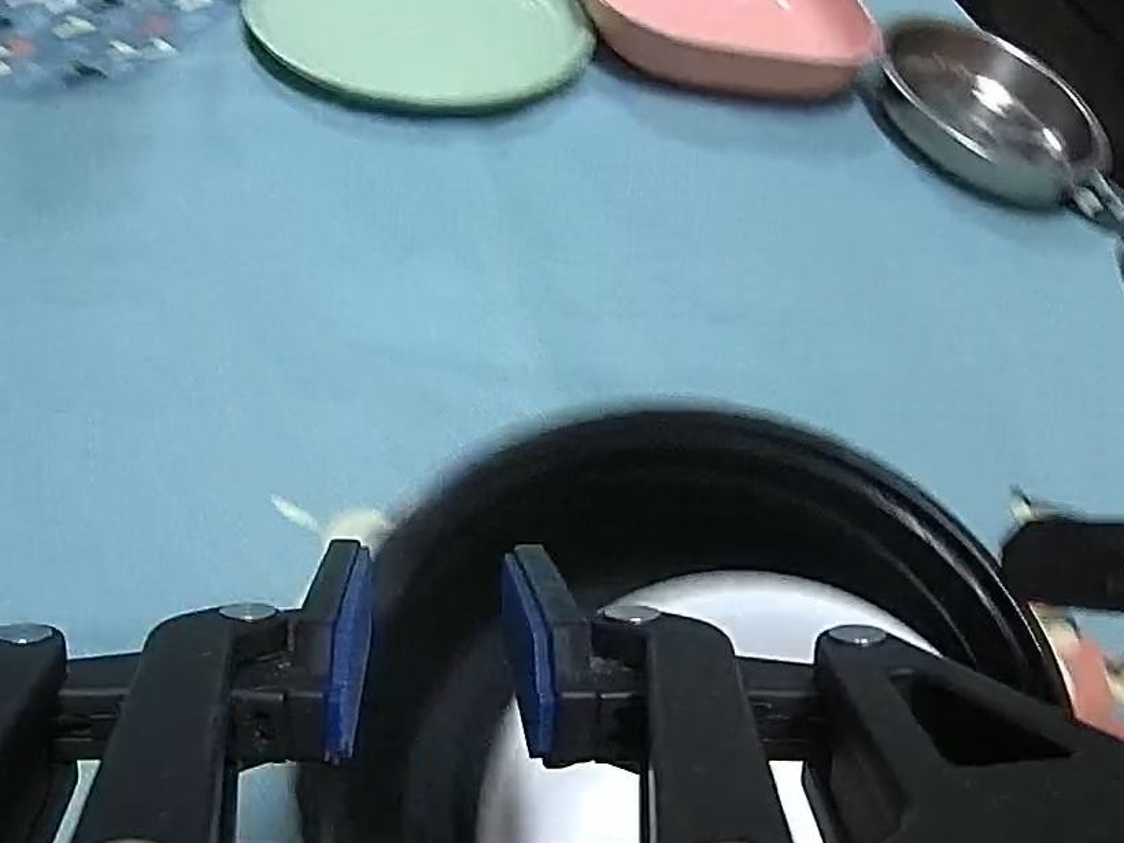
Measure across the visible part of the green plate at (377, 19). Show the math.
True span ≈ 14.6 cm
Edges: (242, 12), (593, 34)
Span in pixels = √((593 − 242)² + (34 − 12)²) = 352 px
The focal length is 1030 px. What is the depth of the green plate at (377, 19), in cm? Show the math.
Distance from the camera = focal length × true span ÷ span in pixels = 1030 × 14.6 ÷ 352 = 42.7 cm
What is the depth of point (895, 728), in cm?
7.5
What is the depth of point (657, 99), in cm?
41.1
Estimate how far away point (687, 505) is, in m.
0.24
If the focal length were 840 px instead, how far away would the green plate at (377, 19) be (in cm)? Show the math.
Distance from the camera = focal length × true span ÷ span in pixels = 840 × 14.6 ÷ 352 = 34.8 cm
